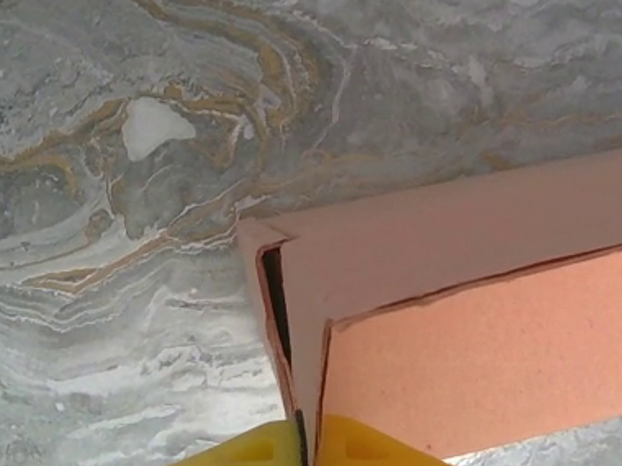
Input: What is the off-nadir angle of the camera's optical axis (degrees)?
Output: 8 degrees
